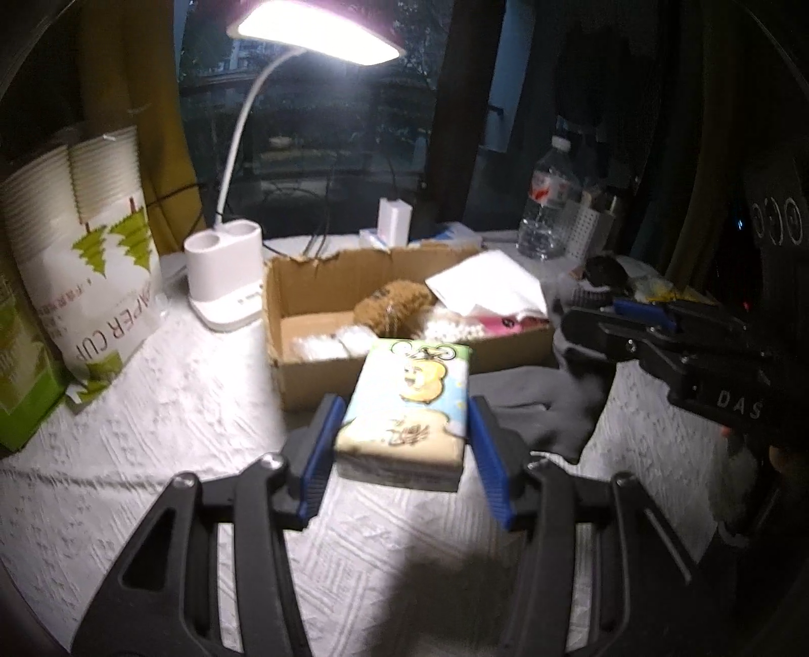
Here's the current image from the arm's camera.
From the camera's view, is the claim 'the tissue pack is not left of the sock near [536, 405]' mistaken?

yes

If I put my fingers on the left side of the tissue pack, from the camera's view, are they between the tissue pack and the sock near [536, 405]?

no

